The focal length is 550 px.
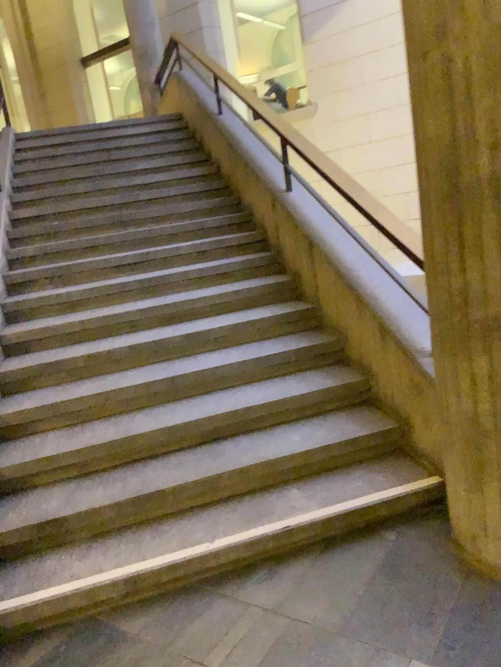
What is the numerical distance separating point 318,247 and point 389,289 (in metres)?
0.65

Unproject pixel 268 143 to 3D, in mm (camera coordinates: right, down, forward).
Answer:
(144, -1358, 4102)

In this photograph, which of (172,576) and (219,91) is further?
(219,91)

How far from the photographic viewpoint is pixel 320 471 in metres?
2.66

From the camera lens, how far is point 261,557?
230 cm

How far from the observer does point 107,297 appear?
3.82m

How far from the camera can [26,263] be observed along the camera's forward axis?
419 centimetres

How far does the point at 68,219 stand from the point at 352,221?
2739 millimetres

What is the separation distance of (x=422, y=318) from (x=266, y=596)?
1400mm

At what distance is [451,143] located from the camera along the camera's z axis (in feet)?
5.66

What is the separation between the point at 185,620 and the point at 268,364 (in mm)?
1514

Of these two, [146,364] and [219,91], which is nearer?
[146,364]

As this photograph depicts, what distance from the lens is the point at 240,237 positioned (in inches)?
175

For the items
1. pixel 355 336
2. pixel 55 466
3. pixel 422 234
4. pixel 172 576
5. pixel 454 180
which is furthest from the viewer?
pixel 355 336

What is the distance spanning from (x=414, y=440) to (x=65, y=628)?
1.67 metres

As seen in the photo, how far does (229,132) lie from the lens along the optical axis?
480 cm

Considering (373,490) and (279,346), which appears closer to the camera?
(373,490)

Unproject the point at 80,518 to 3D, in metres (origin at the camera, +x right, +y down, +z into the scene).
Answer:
(-0.73, 0.84, 2.40)

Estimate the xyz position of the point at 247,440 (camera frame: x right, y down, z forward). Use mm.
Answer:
(-7, 581, 2812)

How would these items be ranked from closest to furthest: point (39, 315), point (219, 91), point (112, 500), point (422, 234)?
point (422, 234) → point (112, 500) → point (39, 315) → point (219, 91)

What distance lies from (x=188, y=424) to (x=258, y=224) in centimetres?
209

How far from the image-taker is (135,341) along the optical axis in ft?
11.2

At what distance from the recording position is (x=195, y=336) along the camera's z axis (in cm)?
347
